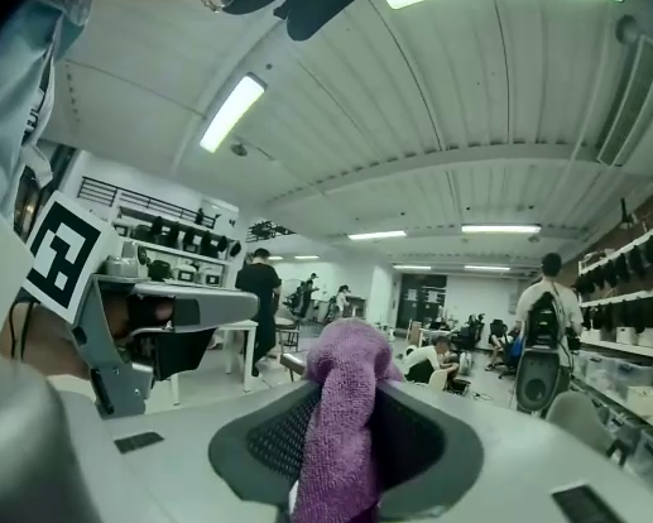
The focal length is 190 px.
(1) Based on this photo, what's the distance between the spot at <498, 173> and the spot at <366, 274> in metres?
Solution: ~3.63 metres
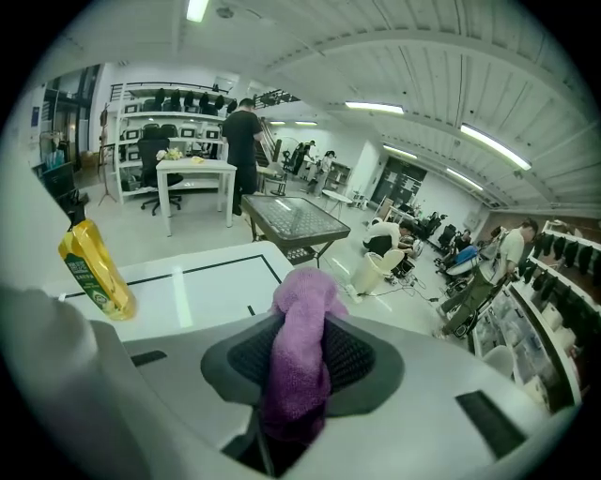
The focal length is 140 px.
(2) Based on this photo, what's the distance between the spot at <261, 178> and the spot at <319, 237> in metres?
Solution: ~2.19 metres
